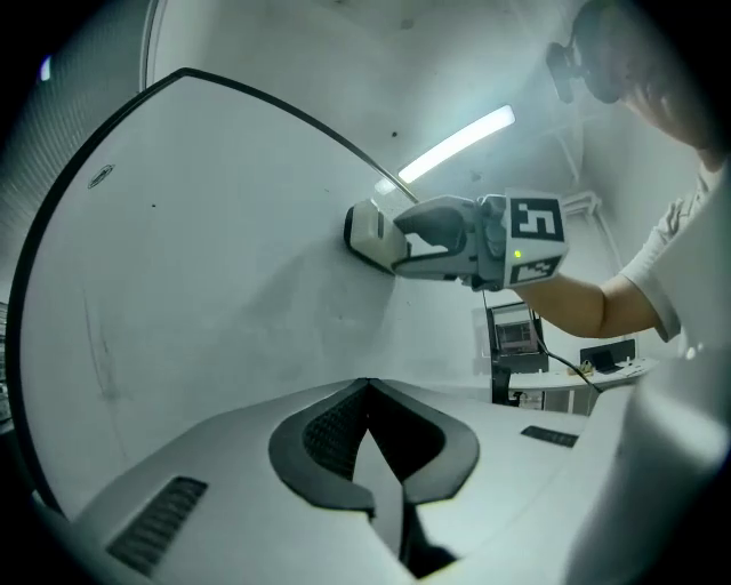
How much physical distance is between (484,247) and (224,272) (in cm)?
23.9

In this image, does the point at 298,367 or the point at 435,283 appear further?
the point at 435,283

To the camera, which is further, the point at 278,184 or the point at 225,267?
the point at 278,184

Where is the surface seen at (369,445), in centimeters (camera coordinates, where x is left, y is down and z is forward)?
(-0.5, 16.3, 15.0)

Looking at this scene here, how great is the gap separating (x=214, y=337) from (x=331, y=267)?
0.12 m

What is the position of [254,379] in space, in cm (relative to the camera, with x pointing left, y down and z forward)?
(7.7, 6.0, 10.0)

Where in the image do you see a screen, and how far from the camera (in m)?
[516,335], 2.091 m

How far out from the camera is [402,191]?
33.9 cm

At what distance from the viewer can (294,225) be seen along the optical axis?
0.15m

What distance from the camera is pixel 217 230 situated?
10.0cm

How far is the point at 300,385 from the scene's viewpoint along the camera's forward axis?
0.403 ft

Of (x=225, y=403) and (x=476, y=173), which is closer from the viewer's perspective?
(x=225, y=403)

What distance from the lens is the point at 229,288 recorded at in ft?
0.33

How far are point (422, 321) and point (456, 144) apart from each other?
1.62 m

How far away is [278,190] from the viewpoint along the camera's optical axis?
0.14 m

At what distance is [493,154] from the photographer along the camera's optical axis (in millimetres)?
1145

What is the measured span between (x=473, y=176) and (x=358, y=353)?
2.04 meters

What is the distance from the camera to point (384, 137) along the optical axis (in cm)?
169.0
